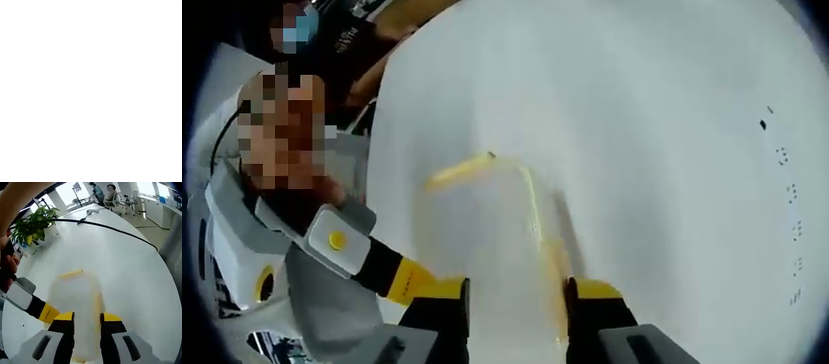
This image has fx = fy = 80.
Prompt: What's the depth of the potted green plant at x=34, y=225 in this frame?
Response: 13.4 inches

Prompt: What's the length of the vector from the potted green plant at x=34, y=225 to the yellow latch at x=71, y=273?
Response: 16.3 inches

Prompt: Need depth of the yellow latch at x=71, y=273 from the camera.
Response: 10.9 inches

Prompt: Determine whether the white table at x=127, y=269 is located at a distance greater than 20 inches from the camera.
Response: No

Prompt: How far is point x=54, y=303 from where the picture was taken?
Response: 9.1 inches

